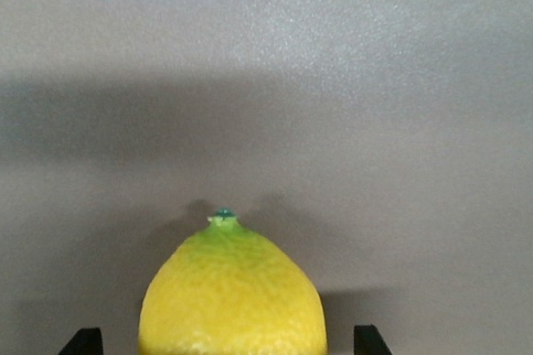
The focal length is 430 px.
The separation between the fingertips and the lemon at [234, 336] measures 2.4 inches.
